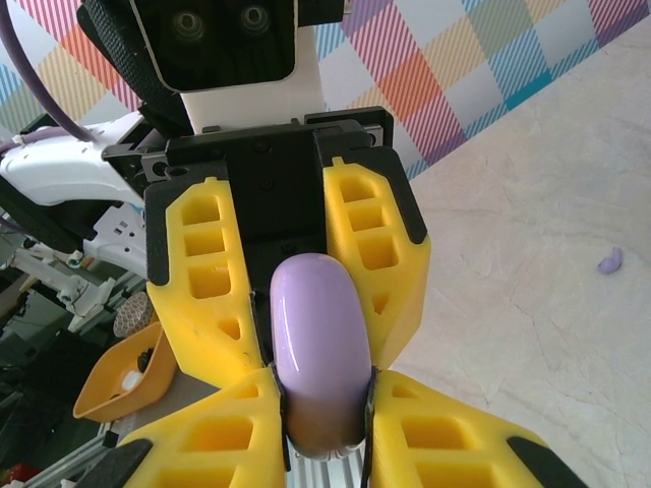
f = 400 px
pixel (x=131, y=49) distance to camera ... 18.5 centimeters
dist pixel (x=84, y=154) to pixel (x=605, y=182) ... 54.5 centimeters
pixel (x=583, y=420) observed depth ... 33.6 centimeters
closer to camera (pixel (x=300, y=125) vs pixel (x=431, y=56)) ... Pixel (x=300, y=125)
